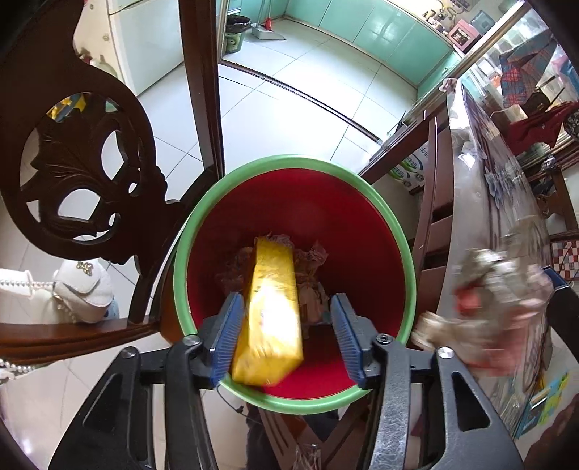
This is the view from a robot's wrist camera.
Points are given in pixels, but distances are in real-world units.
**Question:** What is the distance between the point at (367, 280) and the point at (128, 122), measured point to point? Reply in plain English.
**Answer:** The segment joining the point at (367, 280) and the point at (128, 122) has a length of 338 millimeters.

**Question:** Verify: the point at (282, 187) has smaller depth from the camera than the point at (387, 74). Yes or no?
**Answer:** Yes

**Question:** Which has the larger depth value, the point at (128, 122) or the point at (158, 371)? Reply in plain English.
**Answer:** Between the point at (158, 371) and the point at (128, 122), the one that lies farther from the camera is the point at (128, 122).

